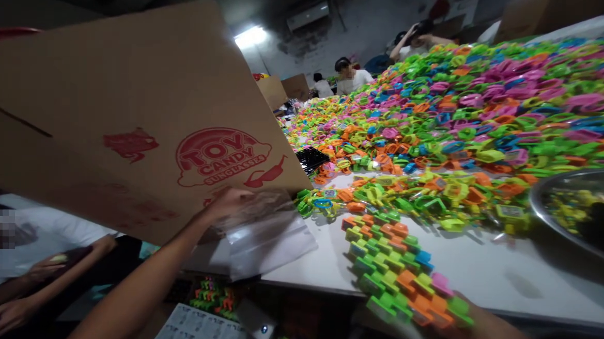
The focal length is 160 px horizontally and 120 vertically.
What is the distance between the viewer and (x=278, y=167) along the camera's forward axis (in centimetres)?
53.6

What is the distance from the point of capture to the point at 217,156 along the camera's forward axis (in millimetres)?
429

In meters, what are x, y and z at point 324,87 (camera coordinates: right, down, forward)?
(0.572, -2.815, 4.423)

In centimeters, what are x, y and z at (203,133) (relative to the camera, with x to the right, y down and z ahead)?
(-23.8, -11.4, 38.7)

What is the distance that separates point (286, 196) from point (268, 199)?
61 mm

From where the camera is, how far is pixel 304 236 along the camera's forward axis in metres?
0.51

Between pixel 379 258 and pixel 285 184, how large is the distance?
37.3cm

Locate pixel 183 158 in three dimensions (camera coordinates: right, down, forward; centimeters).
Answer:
(-29.6, -3.4, 39.5)

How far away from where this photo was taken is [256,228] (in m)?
0.56

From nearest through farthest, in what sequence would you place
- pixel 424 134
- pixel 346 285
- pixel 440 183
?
pixel 346 285 → pixel 440 183 → pixel 424 134

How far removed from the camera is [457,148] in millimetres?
614

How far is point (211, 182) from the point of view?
0.46 metres

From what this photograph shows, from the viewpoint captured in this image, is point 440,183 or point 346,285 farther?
point 440,183

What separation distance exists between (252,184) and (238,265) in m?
0.32

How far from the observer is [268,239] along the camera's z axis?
518 mm

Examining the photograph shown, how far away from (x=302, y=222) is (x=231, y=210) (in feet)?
0.87

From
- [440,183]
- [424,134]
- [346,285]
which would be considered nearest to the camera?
[346,285]

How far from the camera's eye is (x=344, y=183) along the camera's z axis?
71.3 cm

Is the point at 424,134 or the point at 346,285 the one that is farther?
the point at 424,134

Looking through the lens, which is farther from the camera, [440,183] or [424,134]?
[424,134]

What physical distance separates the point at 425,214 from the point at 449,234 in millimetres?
76

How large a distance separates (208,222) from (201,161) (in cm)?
20.6

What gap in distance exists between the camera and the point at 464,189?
1.375ft
